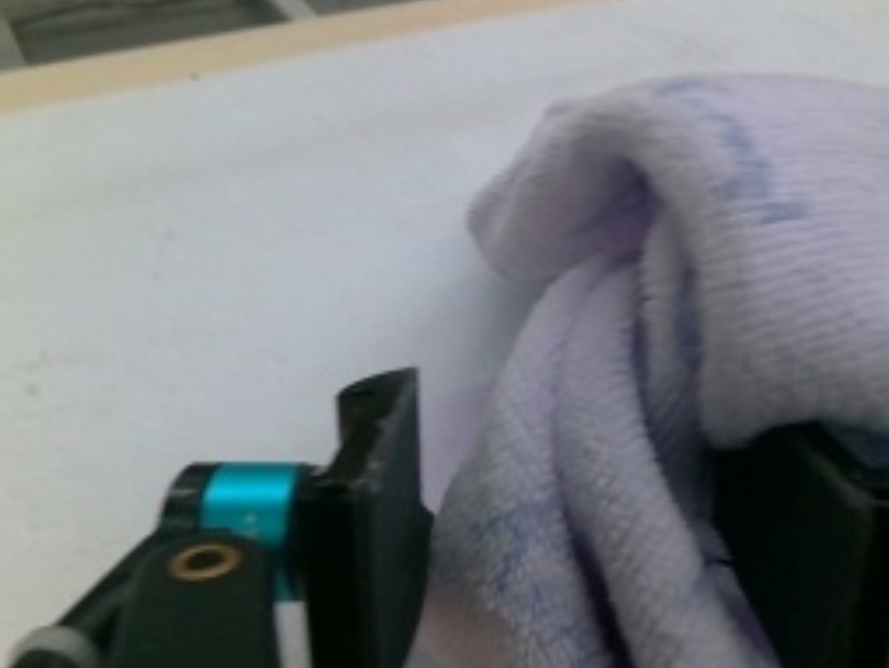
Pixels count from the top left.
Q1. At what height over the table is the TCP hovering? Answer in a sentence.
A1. I'd estimate 0.053 m.

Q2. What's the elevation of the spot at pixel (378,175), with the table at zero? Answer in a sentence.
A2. Its height is 0.000 m.

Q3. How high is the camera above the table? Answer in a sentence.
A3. The camera is at 0.142 m.

